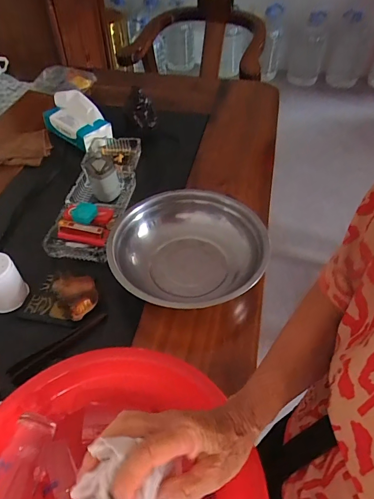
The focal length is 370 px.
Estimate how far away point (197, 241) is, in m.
0.593
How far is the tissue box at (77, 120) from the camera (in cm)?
93.4
